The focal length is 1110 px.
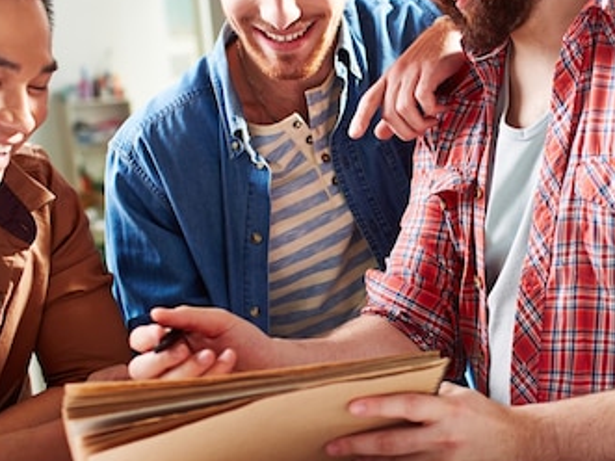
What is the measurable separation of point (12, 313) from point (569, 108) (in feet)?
2.60

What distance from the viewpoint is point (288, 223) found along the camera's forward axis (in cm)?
191

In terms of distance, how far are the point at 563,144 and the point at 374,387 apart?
53 centimetres

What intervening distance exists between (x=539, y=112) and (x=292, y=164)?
518mm

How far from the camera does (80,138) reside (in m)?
6.70

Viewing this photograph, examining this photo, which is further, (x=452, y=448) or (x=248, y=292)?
(x=248, y=292)

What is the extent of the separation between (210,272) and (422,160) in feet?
1.44

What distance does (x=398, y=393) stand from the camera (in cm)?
111

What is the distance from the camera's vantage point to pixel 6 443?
130 centimetres

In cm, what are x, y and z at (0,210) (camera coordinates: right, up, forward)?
(-41, 3, 156)

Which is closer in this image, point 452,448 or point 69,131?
point 452,448

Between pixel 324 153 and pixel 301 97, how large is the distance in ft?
0.37

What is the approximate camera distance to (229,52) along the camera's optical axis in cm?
197

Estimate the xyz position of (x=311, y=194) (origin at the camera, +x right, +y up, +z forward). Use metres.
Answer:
(0.01, 0.06, 1.91)

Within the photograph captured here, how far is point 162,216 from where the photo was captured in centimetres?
191

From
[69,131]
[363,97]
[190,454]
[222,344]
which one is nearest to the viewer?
[190,454]

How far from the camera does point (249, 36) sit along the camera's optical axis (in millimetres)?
1854

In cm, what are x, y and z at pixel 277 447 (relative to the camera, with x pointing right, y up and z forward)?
(-3, -21, 109)

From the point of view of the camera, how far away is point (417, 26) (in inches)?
80.7

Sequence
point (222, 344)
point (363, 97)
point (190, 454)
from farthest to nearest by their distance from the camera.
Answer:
point (363, 97) > point (222, 344) > point (190, 454)

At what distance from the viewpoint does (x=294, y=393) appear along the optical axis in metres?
1.02

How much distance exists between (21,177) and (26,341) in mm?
227
